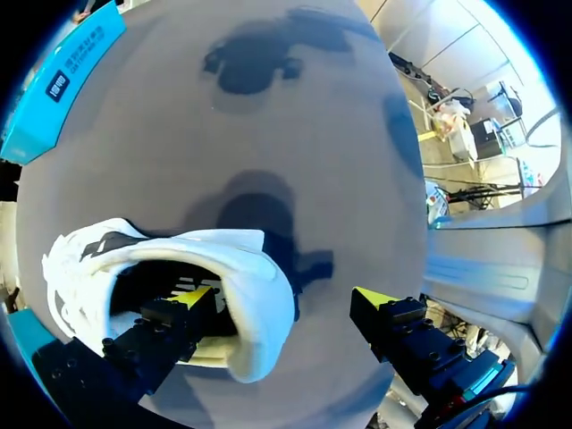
- Depth of the spot at pixel (218, 371) from the viewer? Report lengths in inches. Tell me briefly.
- Looks like 6.2 in.
- I need to know: is the spot at pixel (356, 122) over 5.2 in from the camera?
- Yes
- Which of the spot at pixel (302, 80) and the spot at pixel (155, 199) is at the front, depth-wise? Tell me briefly.
- Should be the spot at pixel (155, 199).
- Tell me the distance from the camera to the spot at pixel (317, 302). Report lengths in inches. Tell me briefly.
- 7.1 in.
- How far into the scene is the spot at pixel (180, 220), counting from the camera? Report lengths in inches. Tell me briefly.
- I'd estimate 6.4 in.
- What distance is the spot at pixel (181, 219) from the camera at? Report lengths in inches. Tell me briefly.
- The spot at pixel (181, 219) sits about 6.5 in away.
- how far the spot at pixel (302, 80) from the spot at pixel (317, 302)
Report lengths in inches. Tell me briefly.
- That's roughly 10.4 in.
